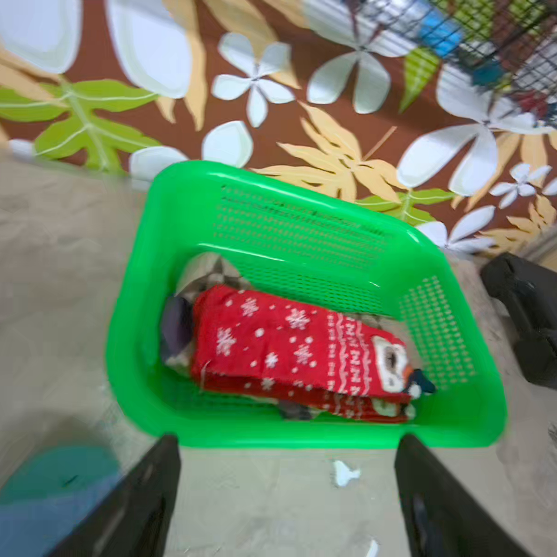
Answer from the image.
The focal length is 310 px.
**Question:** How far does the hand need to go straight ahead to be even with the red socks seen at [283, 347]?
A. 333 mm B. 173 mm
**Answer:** B. 173 mm

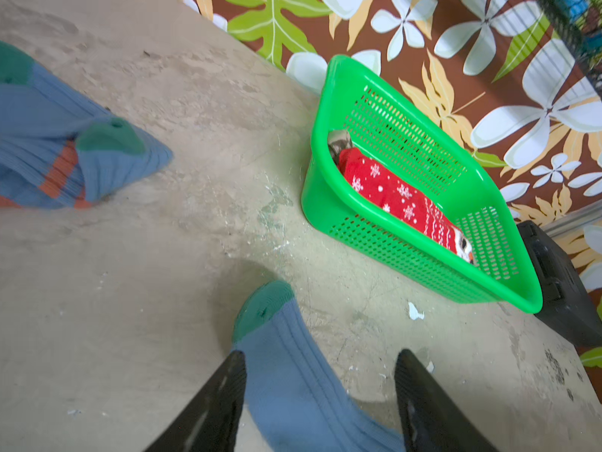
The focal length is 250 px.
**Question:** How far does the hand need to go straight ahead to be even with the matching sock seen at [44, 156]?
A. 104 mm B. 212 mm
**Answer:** A. 104 mm

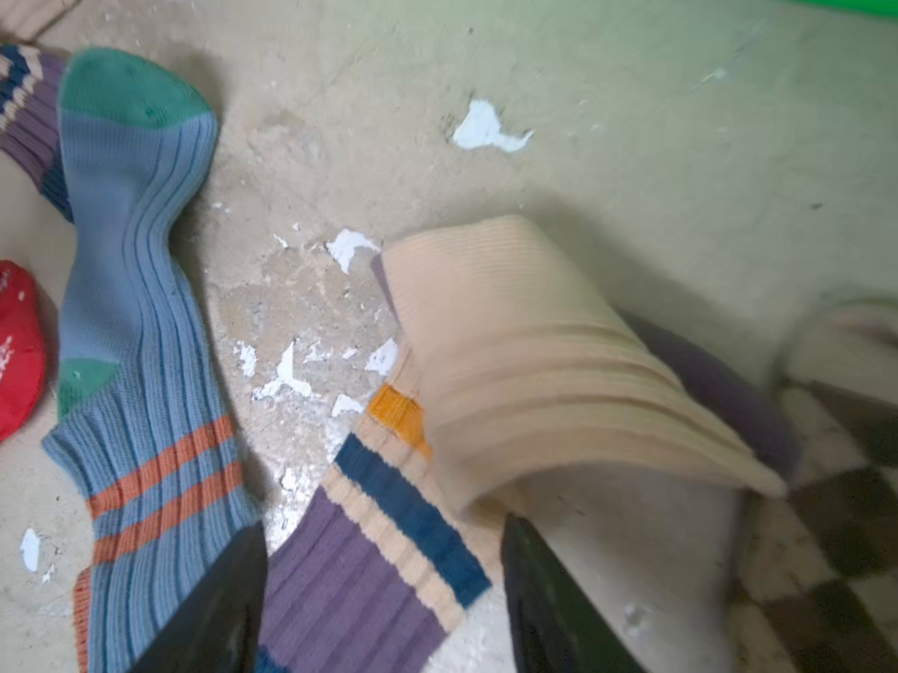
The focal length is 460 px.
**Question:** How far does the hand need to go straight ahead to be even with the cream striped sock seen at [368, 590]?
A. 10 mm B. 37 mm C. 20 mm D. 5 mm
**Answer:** B. 37 mm

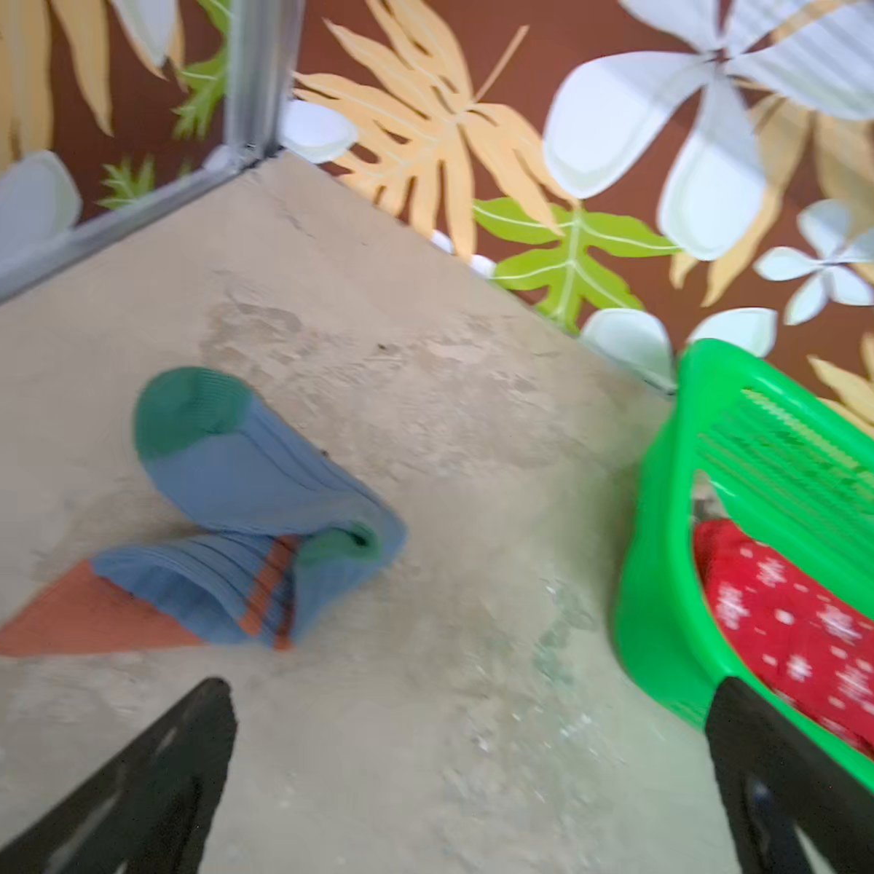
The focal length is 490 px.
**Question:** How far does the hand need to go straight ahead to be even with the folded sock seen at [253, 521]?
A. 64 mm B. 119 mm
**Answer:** B. 119 mm

